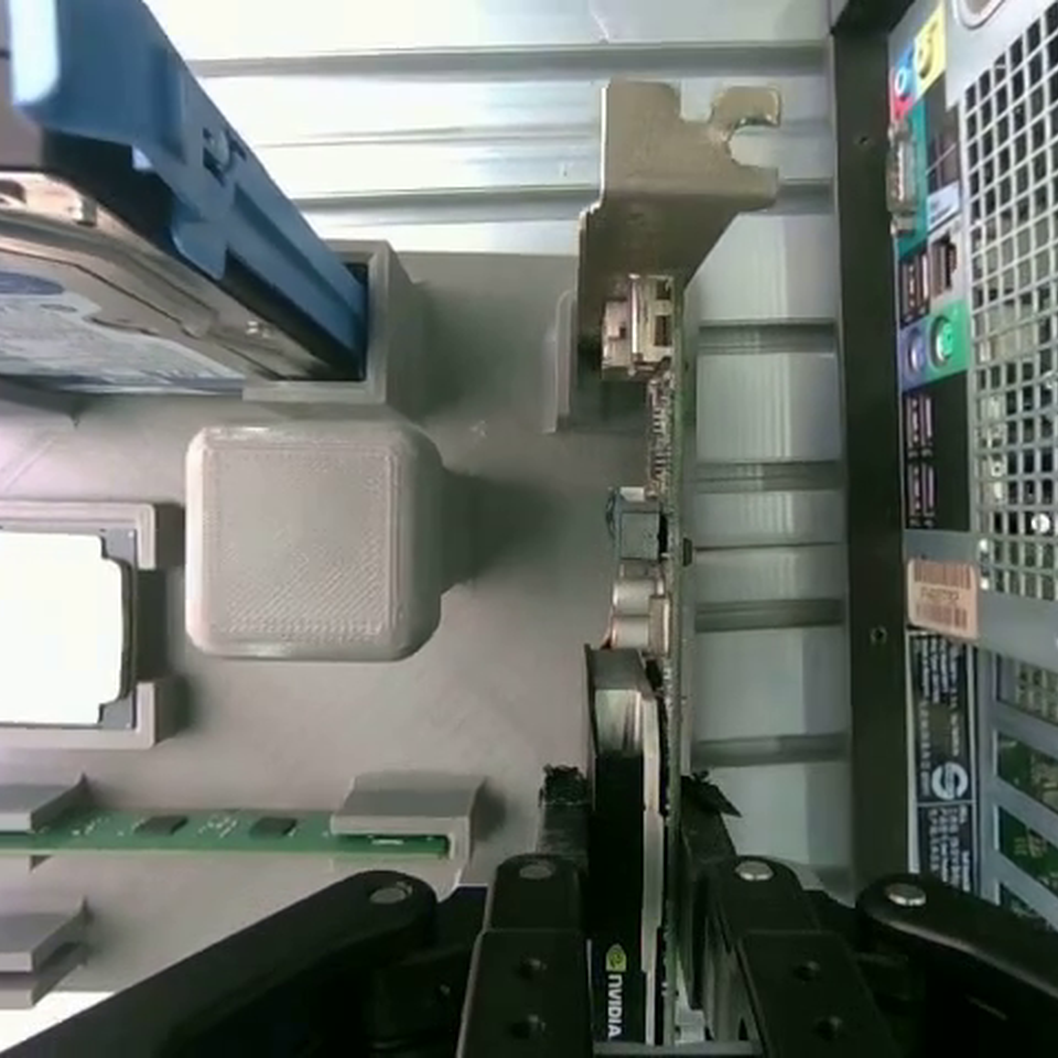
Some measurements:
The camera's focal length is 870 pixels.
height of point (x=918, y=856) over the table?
About 0.017 meters.

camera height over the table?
About 0.250 meters.

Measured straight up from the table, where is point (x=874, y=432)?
About 0.018 meters.

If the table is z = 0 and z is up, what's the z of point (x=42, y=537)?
About 0.023 meters.

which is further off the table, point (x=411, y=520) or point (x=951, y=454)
Point (x=411, y=520).

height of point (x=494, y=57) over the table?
About 0.000 meters.

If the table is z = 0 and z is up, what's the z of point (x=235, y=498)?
About 0.147 meters.

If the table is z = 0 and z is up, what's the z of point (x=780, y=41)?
About 0.000 meters.

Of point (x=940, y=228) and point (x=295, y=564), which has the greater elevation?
Point (x=295, y=564).

